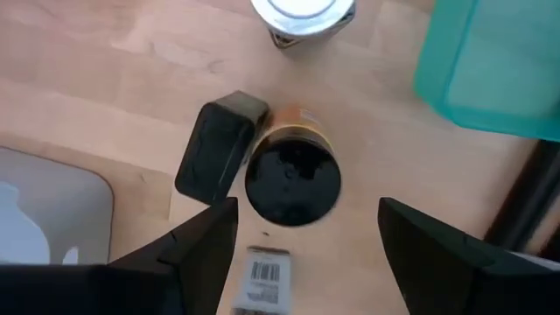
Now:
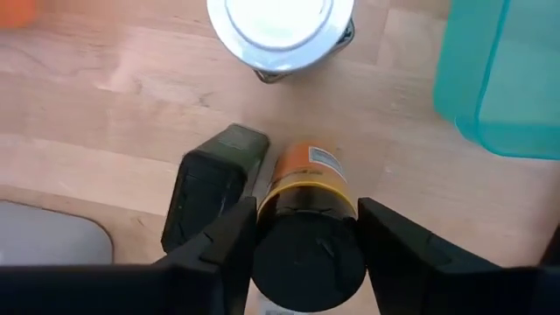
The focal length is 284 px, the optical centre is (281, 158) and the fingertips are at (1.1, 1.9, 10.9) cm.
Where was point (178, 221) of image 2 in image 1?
[191, 166]
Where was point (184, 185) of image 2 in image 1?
[201, 131]
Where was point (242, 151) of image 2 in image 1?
[250, 109]
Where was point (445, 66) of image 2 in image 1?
[426, 54]
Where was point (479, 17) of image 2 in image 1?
[456, 12]
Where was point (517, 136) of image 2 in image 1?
[479, 116]
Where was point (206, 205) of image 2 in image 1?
[219, 151]
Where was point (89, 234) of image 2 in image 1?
[94, 185]
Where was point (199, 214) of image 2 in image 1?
[212, 159]
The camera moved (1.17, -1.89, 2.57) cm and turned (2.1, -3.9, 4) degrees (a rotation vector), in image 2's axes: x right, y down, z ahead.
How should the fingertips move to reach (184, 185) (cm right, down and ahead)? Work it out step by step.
Same point in image 1: (201, 131)
Lens distortion: small
With the camera's turn undone = (201, 131) rotated by (-2.1, 3.9, -4) degrees = (220, 147)
Shift in y = 147 - 185 = -38 px
Pixels from centre = 147 - 158 = -11 px
Depth = (focal length * move down - pixels from centre * move ahead) / shift = (284 * (-1.89) - (-11) * 2.57) / (-38) = (-536.76 - (-28.27)) / (-38) = -508.49 / (-38) = 13.4 cm
Right of the camera = (x - centre x) * depth / focal length = (184 - 281) * 13.4 / 284 = -4.6 cm
Down from the camera = (y - centre y) * depth / focal length = (185 - 158) * 13.4 / 284 = 1.3 cm
Offset = (right, down, depth) - fingertips = (-4.6, 1.3, 13.4) - (1.1, 1.9, 10.9) = (-5.7, -0.6, 2.5) cm
Would closing now pinch that exact spot? no
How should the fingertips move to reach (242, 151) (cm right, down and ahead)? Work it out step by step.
Same point in image 1: (250, 109)
Lens distortion: small
With the camera's turn undone = (250, 109) rotated by (-2.1, 3.9, -4) degrees = (267, 121)
Shift in y = 121 - 151 = -30 px
Pixels from centre = 121 - 158 = -37 px
Depth = (focal length * move down - pixels from centre * move ahead) / shift = (284 * (-1.89) - (-37) * 2.57) / (-30) = (-536.76 - (-95.09)) / (-30) = -441.67 / (-30) = 14.7 cm
Right of the camera = (x - centre x) * depth / focal length = (242 - 281) * 14.7 / 284 = -2.0 cm
Down from the camera = (y - centre y) * depth / focal length = (151 - 158) * 14.7 / 284 = -0.4 cm
Offset = (right, down, depth) - fingertips = (-2.0, -0.4, 14.7) - (1.1, 1.9, 10.9) = (-3.1, -2.3, 3.8) cm
Would closing now pinch that exact spot? no
